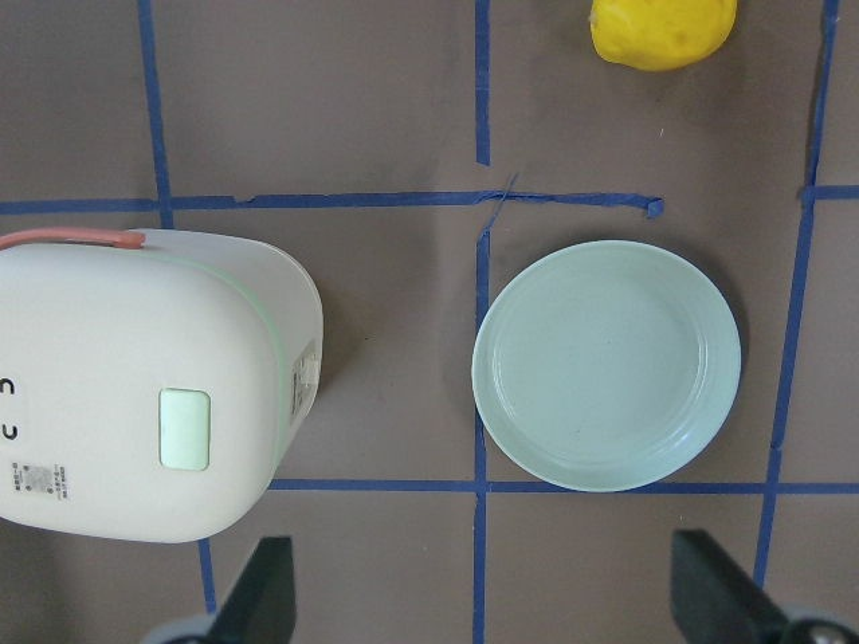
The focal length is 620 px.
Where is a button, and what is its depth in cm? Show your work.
Location: (183, 409)
Opposite edges: (160, 430), (208, 430)
Size in the image = 208 - 160 = 48 px
Real size ≈ 2.5 cm
Depth = focal length · real size / size in the image = 620 · 2.5 / 48 = 32.3 cm
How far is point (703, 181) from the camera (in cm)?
45.5
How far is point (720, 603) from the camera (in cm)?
12.2
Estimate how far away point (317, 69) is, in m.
0.45
